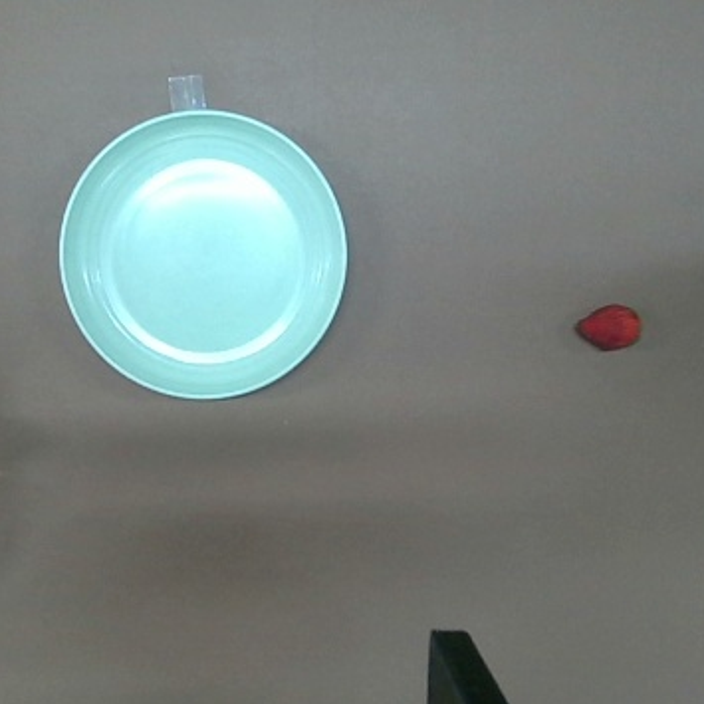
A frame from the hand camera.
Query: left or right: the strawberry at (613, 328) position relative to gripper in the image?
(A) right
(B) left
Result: (A) right
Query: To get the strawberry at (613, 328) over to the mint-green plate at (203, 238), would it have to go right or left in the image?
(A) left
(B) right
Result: (A) left
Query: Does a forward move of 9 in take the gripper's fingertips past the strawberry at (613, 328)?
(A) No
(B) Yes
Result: (A) No
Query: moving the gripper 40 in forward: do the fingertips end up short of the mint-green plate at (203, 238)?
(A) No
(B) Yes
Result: (A) No
